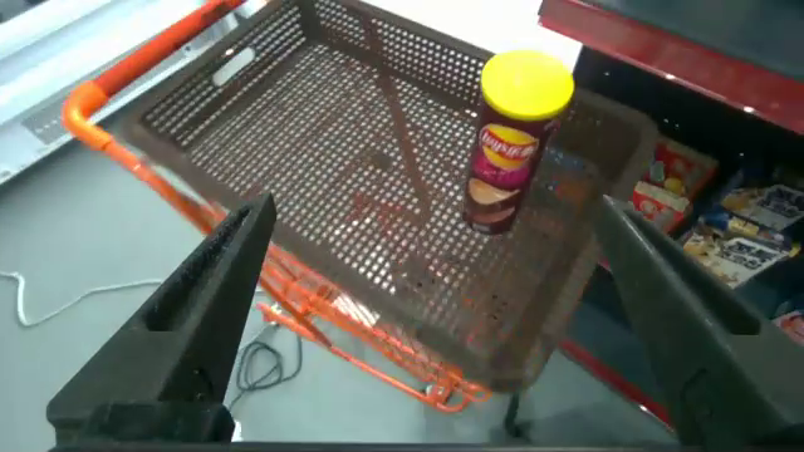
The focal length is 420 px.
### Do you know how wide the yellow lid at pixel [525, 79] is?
7.1cm

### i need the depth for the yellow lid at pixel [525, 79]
33.2cm

